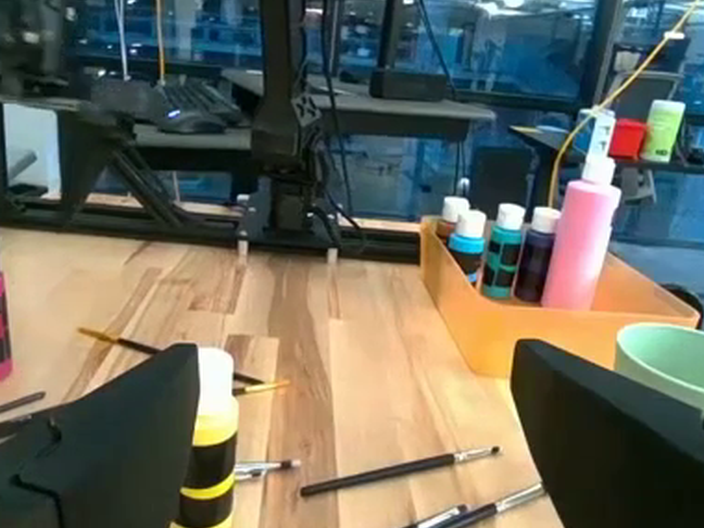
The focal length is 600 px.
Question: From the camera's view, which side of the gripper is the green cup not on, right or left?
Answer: left

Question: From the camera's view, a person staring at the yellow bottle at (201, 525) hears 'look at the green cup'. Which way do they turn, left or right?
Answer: right

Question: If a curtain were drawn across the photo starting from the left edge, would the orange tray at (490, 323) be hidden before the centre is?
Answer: no

